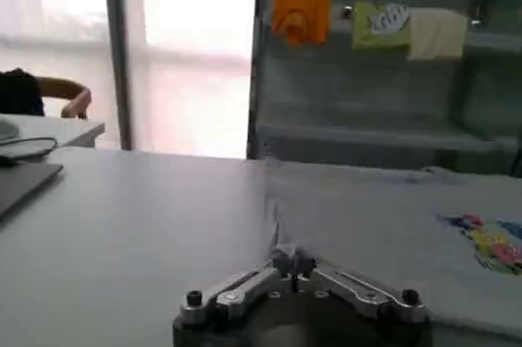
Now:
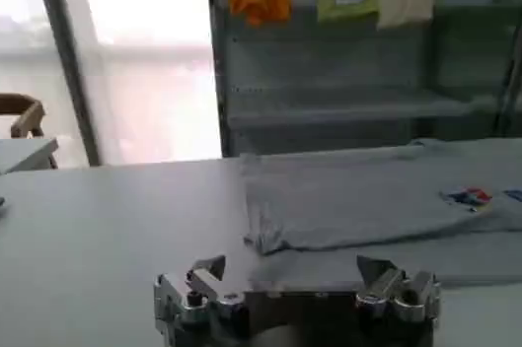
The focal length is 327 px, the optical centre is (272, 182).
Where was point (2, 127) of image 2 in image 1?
[52, 108]
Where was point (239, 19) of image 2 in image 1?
[279, 36]
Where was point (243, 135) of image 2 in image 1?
[268, 143]
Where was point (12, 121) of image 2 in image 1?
[63, 104]
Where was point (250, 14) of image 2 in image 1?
[289, 34]
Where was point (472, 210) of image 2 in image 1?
[463, 233]
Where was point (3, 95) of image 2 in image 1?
[57, 79]
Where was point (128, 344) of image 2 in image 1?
[158, 289]
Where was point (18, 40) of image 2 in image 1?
[78, 33]
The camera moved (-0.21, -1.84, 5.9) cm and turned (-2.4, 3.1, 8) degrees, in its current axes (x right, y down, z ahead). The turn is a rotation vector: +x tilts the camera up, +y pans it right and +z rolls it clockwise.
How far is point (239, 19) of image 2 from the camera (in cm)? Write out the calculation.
Match in image 1: (279, 36)
Lens distortion: small
With the camera's turn undone = (279, 36) rotated by (2.4, -3.1, -8) degrees = (240, 21)
Parallax in y = 21 - 19 = 2 px, too small to triangulate
Estimated depth ~ 127.8 cm
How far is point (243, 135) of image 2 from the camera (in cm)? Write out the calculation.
Match in image 1: (268, 143)
Lens distortion: small
With the camera's turn undone = (268, 143) rotated by (2.4, -3.1, -8) degrees = (244, 131)
Parallax in y = 131 - 135 = -4 px, too small to triangulate
Estimated depth ~ 144.9 cm
